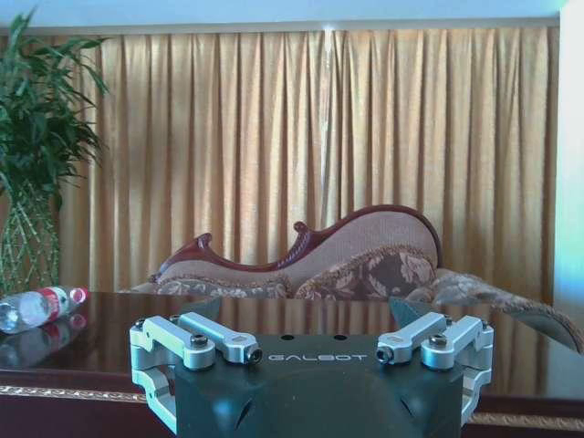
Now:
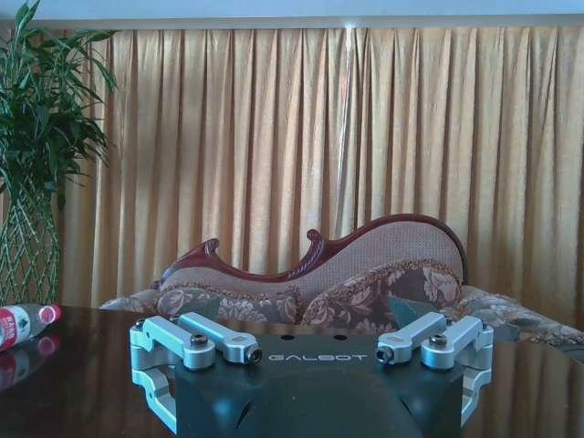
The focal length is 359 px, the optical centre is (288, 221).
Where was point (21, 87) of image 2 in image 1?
[18, 94]
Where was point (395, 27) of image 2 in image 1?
[371, 29]
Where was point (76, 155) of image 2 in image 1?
[70, 158]
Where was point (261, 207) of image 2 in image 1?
[250, 202]
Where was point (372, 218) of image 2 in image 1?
[354, 209]
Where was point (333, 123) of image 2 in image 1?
[316, 121]
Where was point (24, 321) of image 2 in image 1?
[63, 298]
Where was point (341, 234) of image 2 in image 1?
[326, 225]
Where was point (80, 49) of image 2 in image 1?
[72, 56]
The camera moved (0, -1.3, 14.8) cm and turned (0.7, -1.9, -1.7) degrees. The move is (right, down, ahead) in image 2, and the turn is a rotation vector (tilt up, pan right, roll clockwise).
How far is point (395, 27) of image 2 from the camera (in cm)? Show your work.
Match in image 1: (371, 29)
Lens distortion: small
Corrected for the turn = (371, 29) rotated by (-0.7, 1.9, 1.7) degrees = (389, 36)
Parallax in y = 36 - 27 = 9 px, too small to triangulate
Depth ≈ 245.0 cm
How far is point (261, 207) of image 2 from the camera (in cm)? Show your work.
Match in image 1: (250, 202)
Lens distortion: small
Corrected for the turn = (250, 202) rotated by (-0.7, 1.9, 1.7) degrees = (263, 206)
Parallax in x = 263 - 261 = 2 px, too small to triangulate
Depth ≈ 251.8 cm
